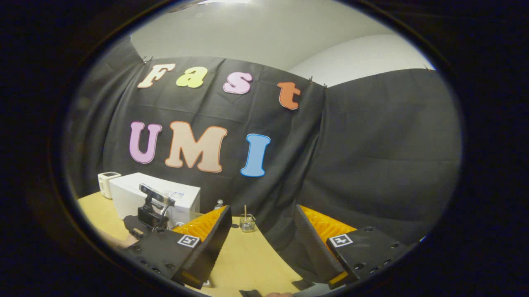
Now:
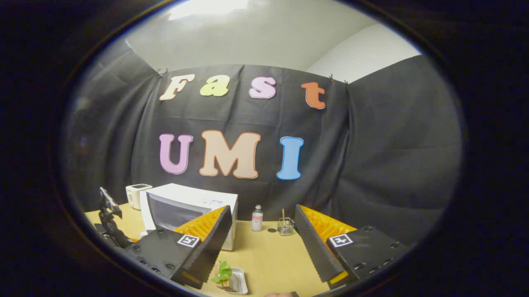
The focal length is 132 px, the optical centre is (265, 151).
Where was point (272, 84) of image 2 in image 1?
[248, 80]
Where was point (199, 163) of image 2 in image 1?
[166, 153]
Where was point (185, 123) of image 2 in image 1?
[157, 112]
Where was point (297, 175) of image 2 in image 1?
[261, 172]
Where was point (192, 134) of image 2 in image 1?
[162, 123]
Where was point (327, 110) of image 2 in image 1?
[299, 111]
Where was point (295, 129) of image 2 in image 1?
[264, 127]
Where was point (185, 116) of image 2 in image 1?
[157, 106]
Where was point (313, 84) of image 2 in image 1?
[289, 84]
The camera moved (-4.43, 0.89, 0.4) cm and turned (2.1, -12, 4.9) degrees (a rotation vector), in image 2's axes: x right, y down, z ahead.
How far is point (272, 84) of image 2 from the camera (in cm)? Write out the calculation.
Match in image 1: (248, 80)
Lens distortion: too large to triangulate
Depth by eye ~ 85.7 cm
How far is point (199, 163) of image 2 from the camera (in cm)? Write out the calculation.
Match in image 1: (166, 153)
Lens distortion: too large to triangulate
Depth by eye ~ 74.1 cm
